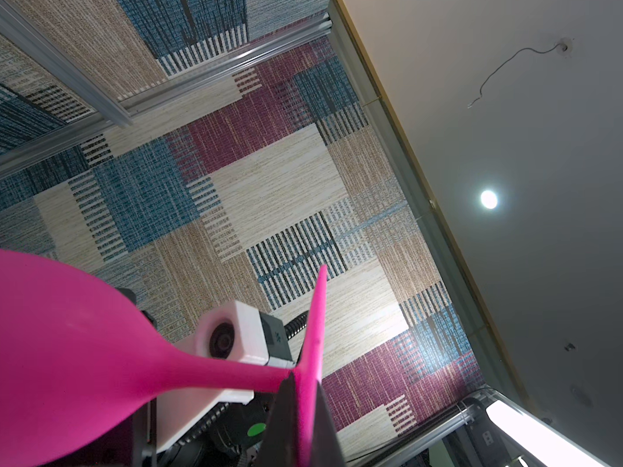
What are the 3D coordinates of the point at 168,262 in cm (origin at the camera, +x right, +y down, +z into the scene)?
(-35.5, 6.6, 71.8)

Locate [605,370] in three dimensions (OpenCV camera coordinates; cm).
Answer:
(178.3, 77.8, 187.4)

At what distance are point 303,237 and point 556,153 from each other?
1539mm

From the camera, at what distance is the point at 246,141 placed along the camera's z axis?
747 millimetres

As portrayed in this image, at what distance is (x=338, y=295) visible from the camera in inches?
29.97

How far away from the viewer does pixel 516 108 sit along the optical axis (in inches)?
63.65

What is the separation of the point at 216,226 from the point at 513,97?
5.630ft

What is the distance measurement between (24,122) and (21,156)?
0.10 m

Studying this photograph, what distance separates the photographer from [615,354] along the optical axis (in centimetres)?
176.3

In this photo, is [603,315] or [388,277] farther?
[603,315]

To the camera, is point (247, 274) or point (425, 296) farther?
point (425, 296)

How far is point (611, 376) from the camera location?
6.097 feet

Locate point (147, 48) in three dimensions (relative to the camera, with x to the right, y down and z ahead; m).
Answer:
(-0.336, -0.354, 0.585)

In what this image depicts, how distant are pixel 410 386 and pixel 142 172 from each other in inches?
33.63

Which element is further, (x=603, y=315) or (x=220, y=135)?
(x=603, y=315)

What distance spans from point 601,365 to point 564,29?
1.82 meters

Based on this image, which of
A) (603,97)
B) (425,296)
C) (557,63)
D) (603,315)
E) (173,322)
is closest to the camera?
(173,322)

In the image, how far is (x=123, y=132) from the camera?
2.345 feet

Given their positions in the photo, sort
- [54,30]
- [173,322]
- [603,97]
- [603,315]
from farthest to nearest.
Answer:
[603,315]
[603,97]
[173,322]
[54,30]

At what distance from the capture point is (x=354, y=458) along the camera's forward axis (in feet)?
2.52

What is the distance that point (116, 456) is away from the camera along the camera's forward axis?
0.13 metres

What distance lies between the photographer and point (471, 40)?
166.9 centimetres

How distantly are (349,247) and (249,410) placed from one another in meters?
0.57
